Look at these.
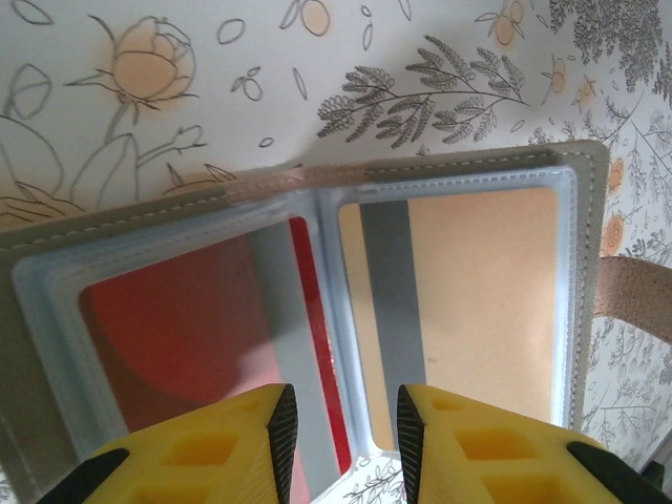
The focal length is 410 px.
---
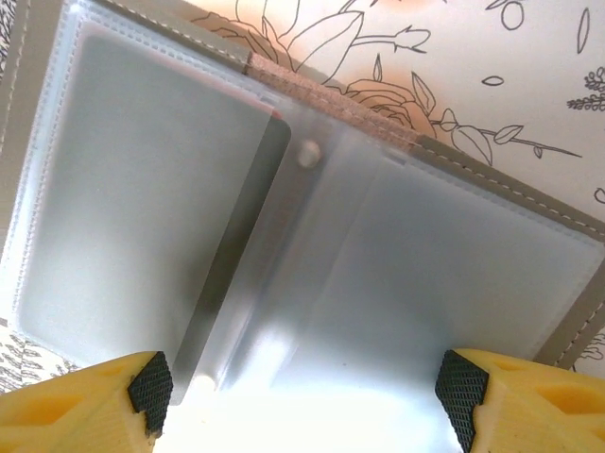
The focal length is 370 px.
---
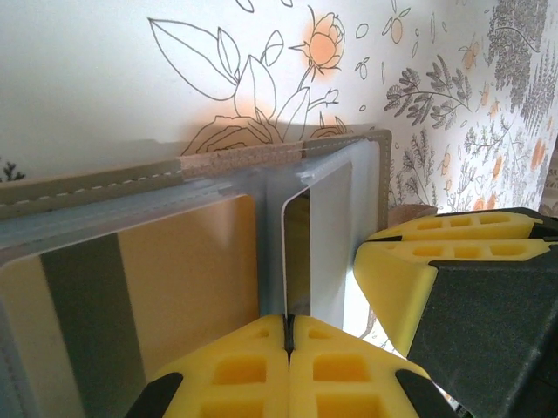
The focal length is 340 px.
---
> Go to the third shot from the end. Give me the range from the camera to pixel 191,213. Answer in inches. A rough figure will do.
4 in.
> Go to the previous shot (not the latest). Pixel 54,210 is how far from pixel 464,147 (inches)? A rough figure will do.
4 in.
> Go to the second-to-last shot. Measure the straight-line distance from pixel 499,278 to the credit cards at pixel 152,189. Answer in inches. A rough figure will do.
3 in.
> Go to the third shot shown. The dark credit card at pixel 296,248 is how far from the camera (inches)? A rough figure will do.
4 in.
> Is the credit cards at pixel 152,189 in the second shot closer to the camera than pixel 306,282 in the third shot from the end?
Yes.
